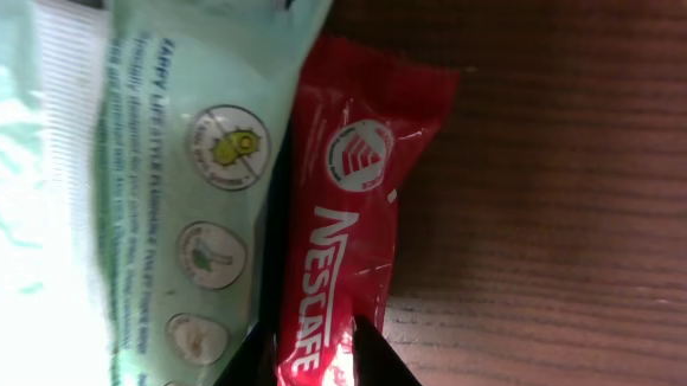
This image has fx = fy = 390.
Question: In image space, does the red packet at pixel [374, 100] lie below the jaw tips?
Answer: no

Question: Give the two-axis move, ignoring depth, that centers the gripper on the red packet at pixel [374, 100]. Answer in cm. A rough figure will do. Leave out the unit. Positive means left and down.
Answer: -1, -6

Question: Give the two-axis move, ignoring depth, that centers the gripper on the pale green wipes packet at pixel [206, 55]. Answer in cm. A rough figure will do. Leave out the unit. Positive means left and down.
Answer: +1, -7

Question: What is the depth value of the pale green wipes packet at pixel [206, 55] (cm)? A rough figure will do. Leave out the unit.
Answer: 5

